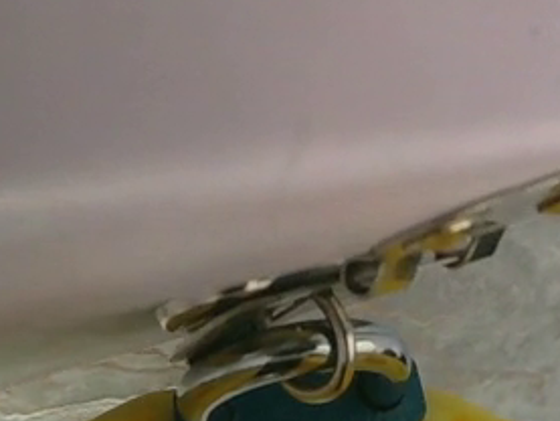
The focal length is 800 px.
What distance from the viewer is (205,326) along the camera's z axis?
0.236ft

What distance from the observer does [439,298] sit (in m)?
0.24

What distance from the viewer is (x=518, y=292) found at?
0.905ft

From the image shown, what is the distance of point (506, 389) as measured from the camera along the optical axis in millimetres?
271

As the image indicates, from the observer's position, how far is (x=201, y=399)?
0.07 meters

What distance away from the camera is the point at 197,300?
70 mm

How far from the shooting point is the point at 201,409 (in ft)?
0.24

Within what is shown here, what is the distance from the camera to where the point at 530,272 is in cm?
28.0

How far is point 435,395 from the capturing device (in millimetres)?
91
